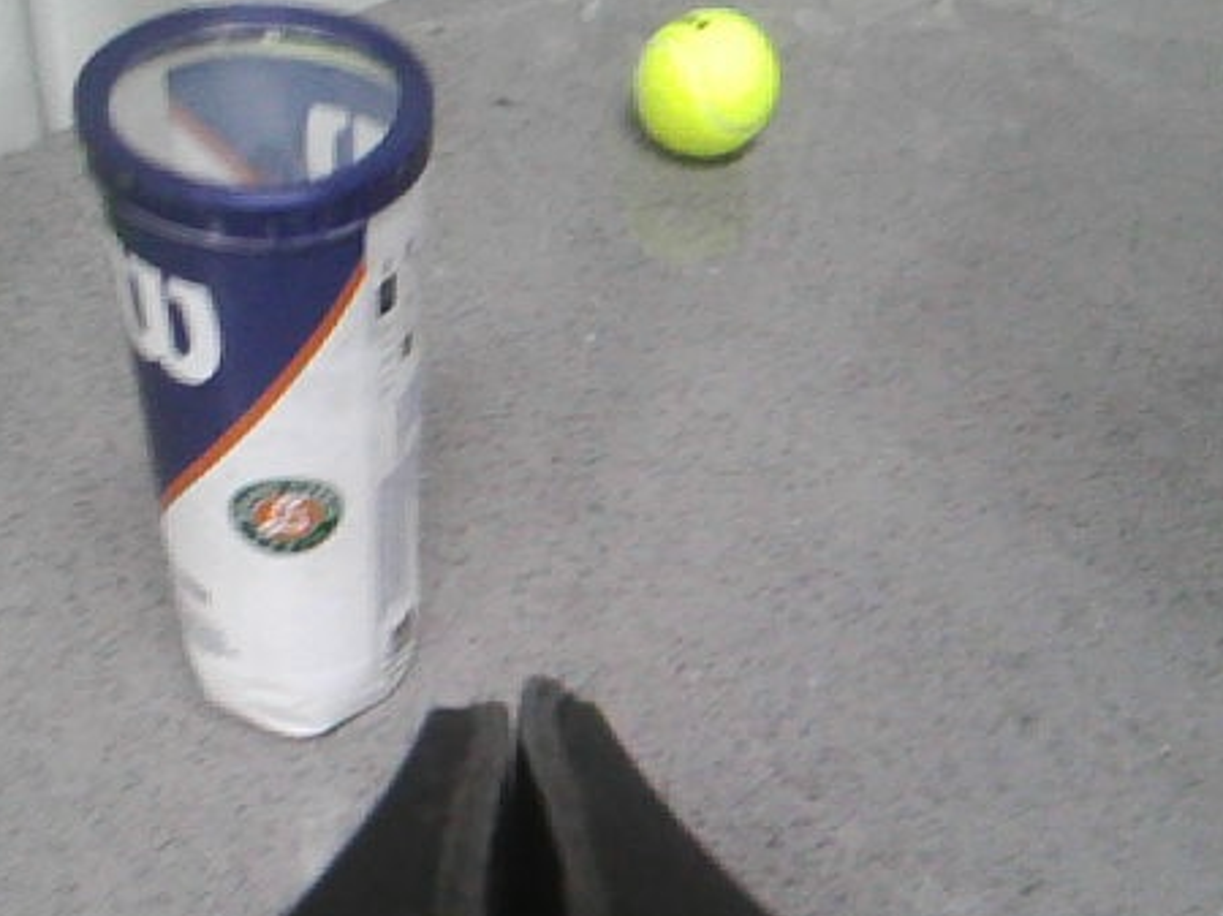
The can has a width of 67 mm.
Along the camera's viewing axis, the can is 312 mm out.
